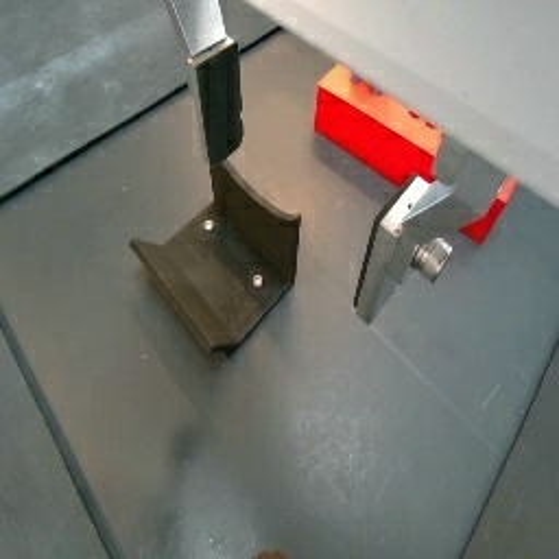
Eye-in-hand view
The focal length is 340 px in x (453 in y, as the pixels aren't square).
Now determine: pixel <278, 138> or the fixture @ <223, 269>, which is farther from the camera? Format: JSON
=> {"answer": "pixel <278, 138>"}
Which is farther from the spot the photo was taken from, pixel <180, 396> or pixel <549, 230>? Format: JSON
=> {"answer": "pixel <549, 230>"}
What's the camera's distance to pixel <343, 186>? Give it in centimeters. Format: JSON
=> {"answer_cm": 41}
